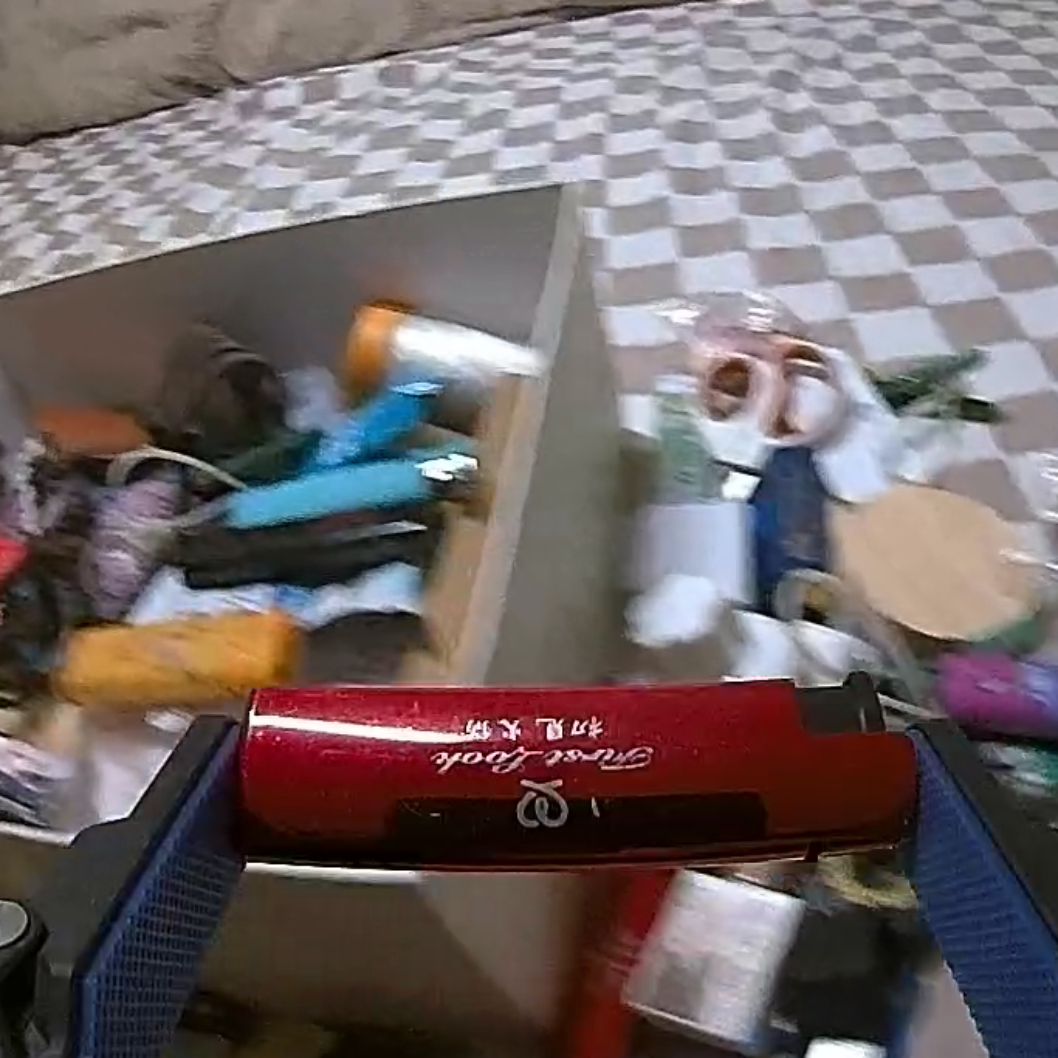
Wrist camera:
Suppose the lens faces north horizontally: is the round wooden disc at (936, 567) more to the east or west of the image centre?
east
If the round wooden disc at (936, 567) and the glossy red lighter at (572, 776) traded places in a tray, with the glossy red lighter at (572, 776) moving to where the round wooden disc at (936, 567) is, which way in the image would the glossy red lighter at (572, 776) move, right or left?
right
Nudge the purple tube at (1029, 694) a little leftward in the picture: are the glossy red lighter at (572, 776) and the purple tube at (1029, 694) then closer together or further apart?
closer together
